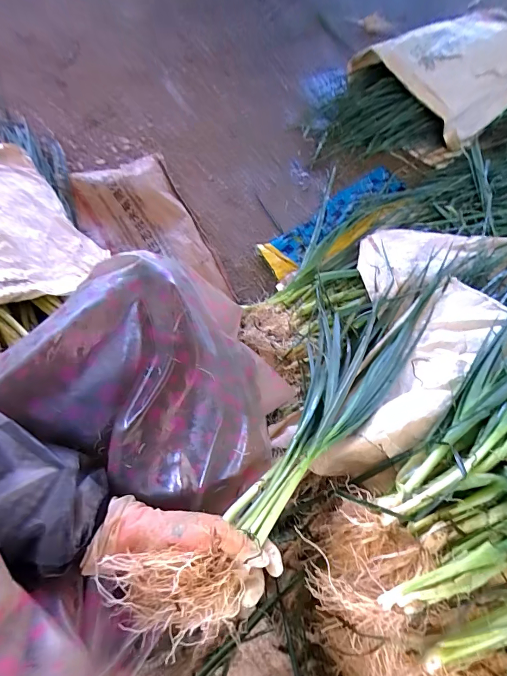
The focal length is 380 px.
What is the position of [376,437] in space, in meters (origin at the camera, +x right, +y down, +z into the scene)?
(0.175, 0.142, 0.505)

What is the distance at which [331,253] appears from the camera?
948mm

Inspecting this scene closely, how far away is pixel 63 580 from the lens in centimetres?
31.8

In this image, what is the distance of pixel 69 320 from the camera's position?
401mm

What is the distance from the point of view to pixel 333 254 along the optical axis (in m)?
0.947

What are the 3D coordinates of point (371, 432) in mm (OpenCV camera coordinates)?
(168, 136, 511)

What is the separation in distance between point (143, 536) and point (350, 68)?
1366 mm

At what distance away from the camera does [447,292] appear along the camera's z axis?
2.463 feet

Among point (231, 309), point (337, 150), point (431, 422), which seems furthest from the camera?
point (337, 150)

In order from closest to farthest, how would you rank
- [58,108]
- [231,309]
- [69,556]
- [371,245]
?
[69,556], [231,309], [371,245], [58,108]

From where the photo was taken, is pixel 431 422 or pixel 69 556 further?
pixel 431 422

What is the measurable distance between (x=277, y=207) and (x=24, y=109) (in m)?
0.792

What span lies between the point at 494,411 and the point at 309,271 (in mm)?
527

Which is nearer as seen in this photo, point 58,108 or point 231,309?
point 231,309

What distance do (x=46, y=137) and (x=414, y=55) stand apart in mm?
1052

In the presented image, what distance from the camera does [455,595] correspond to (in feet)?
1.185

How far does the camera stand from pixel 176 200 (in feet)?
3.077

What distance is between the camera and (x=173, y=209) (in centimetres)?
92.4

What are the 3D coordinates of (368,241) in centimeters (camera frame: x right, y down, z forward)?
(27.6, -22.4, 90.4)

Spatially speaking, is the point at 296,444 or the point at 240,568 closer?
the point at 240,568

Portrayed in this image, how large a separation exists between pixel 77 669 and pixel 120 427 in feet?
0.644

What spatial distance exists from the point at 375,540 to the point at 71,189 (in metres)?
1.053

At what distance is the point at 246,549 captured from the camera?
0.321 m
